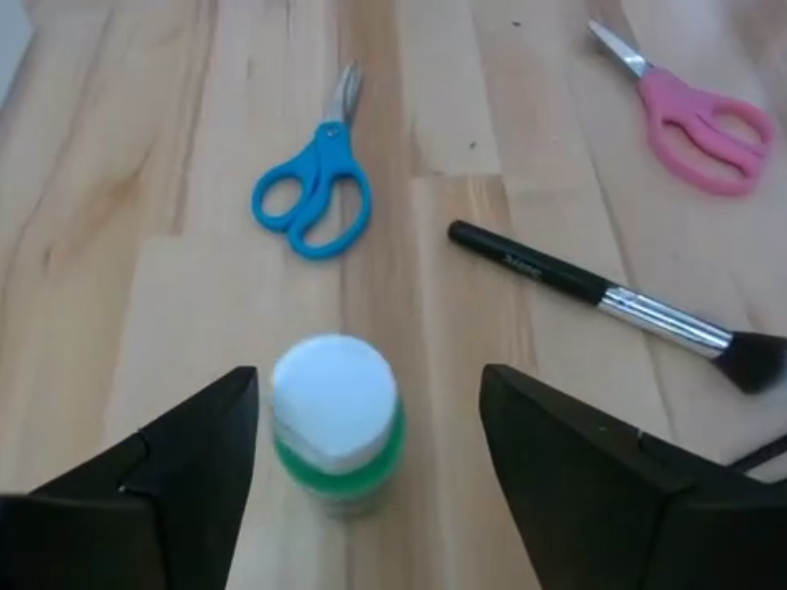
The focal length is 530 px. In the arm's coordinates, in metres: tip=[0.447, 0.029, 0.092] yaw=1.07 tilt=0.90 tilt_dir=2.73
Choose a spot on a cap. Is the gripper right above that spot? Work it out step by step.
Cap: at (335, 412)
Going straight down, the gripper lands at: (378, 392)
Gap right in the picture ≈ -0.009 m
Gap up in the picture ≈ -0.004 m
Picture right, in the arm's axes = (cos(yaw), sin(yaw)) = (cos(1.07), sin(1.07)) = (0.480, 0.877)
Picture up, in the arm's axes = (-sin(yaw), cos(yaw)) = (-0.877, 0.480)
Move = gap right · picture right + gap up · picture up = -0.009 · (0.480, 0.877) + (-0.004) · (-0.877, 0.480) = (-0.001, -0.010) m
Target = tip + move = (0.447, 0.029) + (-0.001, -0.010) = (0.446, 0.019) m
Distance to move = √((-0.001)² + (-0.010)²) = 0.010 m
Lined up (within 0.02 m)? 0.010 < 0.02, so yes
